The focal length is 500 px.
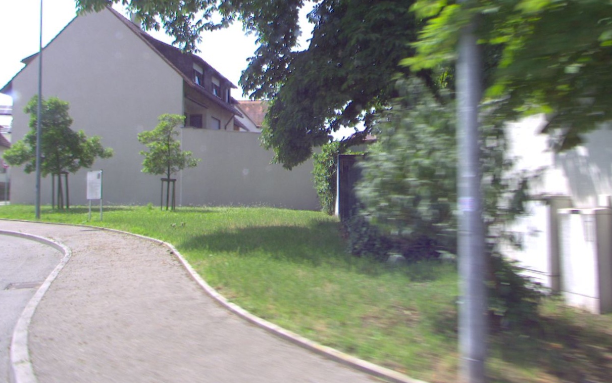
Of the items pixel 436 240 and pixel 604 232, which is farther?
pixel 604 232

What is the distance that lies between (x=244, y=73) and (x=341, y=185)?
4.63m

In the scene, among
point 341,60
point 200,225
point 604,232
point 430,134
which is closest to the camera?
point 430,134

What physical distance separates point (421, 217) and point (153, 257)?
21.4 ft

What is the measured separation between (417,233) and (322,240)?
6445 millimetres

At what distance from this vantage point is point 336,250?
346 inches

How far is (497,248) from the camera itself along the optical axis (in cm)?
432

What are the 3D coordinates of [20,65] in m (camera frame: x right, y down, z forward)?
(-16.15, -6.84, 28.28)

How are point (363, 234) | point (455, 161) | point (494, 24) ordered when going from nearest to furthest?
point (494, 24) < point (455, 161) < point (363, 234)

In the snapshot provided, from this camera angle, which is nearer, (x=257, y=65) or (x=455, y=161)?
(x=455, y=161)

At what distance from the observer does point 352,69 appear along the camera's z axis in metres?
9.91

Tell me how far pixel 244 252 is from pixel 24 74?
26.2 meters

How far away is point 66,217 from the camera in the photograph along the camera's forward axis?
18.0 metres

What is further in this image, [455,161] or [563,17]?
[455,161]

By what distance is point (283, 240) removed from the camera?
10318mm

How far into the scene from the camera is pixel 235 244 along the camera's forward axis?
32.1ft

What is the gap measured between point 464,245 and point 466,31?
1.64 meters

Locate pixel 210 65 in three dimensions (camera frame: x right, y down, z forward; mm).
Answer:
(-5979, -7603, 31104)

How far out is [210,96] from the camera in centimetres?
3002

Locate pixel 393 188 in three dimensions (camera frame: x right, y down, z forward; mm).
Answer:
(763, -26, 4286)

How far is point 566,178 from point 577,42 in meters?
3.38

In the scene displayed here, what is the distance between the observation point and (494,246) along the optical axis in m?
3.60

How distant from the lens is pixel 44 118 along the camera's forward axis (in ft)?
72.5
